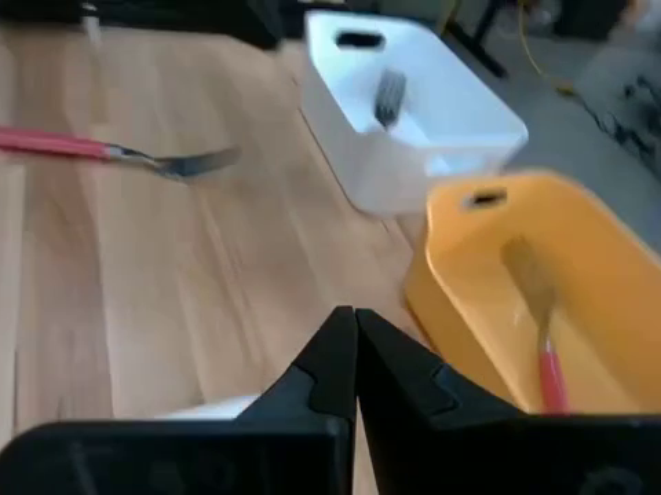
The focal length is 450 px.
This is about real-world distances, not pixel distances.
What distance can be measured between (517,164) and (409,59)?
1965mm

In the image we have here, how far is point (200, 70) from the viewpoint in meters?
0.45

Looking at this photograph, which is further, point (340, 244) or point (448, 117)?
point (448, 117)

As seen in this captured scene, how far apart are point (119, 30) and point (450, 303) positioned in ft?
1.43

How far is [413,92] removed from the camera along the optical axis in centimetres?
47.0

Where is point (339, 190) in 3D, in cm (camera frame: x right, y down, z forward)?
(0.7, -4.8, 37.9)

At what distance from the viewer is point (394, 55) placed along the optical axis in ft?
1.54

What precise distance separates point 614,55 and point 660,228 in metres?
2.45

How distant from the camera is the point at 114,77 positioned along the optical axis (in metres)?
0.40

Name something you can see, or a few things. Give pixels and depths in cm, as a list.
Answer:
- red fork (75,147): 31.8 cm

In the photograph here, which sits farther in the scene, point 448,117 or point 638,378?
point 448,117

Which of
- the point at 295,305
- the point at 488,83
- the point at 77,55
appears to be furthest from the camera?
the point at 488,83

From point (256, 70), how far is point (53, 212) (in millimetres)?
273

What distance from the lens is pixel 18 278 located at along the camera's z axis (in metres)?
0.25

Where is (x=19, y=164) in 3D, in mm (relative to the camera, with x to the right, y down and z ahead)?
(-218, -59, 305)

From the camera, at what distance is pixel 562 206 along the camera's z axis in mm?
330

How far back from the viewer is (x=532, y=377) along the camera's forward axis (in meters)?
0.29

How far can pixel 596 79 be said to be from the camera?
3350 millimetres
